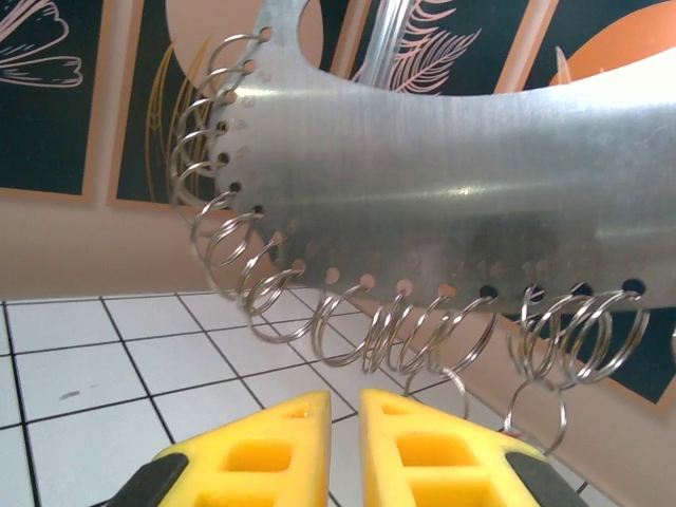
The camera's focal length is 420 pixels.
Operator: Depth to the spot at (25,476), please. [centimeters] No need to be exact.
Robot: ~30cm
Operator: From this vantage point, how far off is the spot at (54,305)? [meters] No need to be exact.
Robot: ~0.50m
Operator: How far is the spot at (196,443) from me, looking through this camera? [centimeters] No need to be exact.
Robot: ~7cm
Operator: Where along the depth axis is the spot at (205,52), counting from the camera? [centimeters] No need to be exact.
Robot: ~59cm
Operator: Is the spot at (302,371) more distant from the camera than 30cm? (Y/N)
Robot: Y
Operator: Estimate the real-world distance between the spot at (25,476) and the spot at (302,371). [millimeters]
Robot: ~292mm
